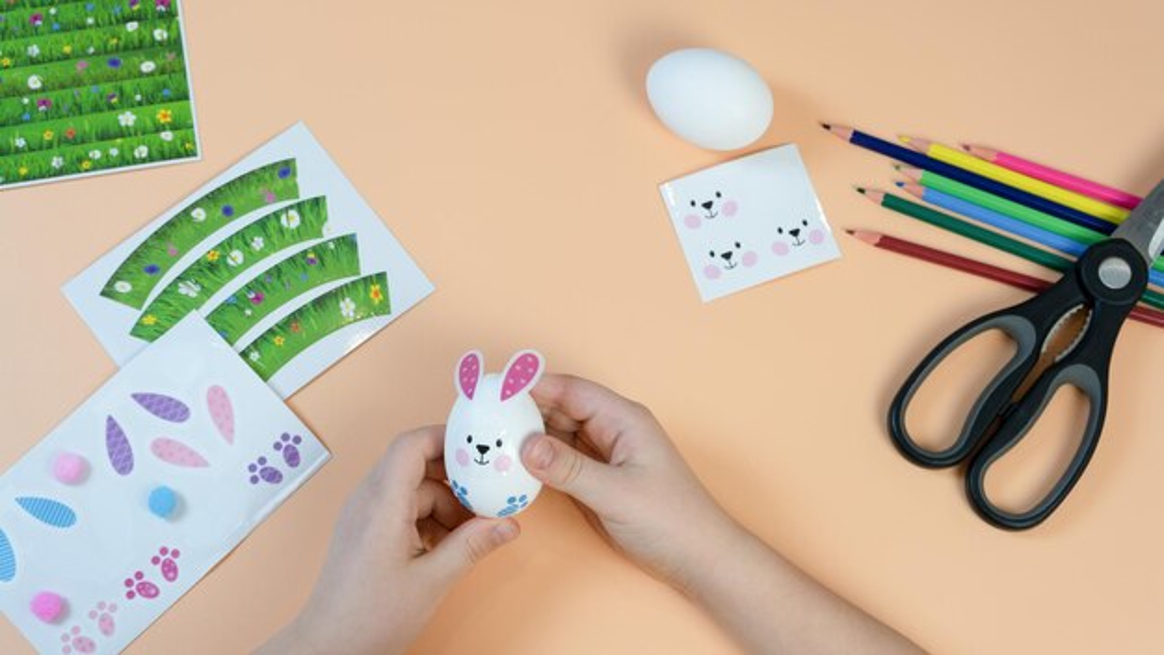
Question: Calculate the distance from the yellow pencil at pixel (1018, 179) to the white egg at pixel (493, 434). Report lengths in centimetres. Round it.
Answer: About 24 cm.

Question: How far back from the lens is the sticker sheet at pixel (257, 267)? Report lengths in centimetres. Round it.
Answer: About 55 cm.

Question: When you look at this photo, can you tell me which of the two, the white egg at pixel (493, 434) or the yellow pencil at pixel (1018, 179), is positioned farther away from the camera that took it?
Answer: The yellow pencil.

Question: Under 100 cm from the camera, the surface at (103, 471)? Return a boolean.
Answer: True

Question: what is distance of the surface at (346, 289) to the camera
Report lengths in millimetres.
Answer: About 548 mm.

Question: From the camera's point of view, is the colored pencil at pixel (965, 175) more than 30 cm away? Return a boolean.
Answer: True

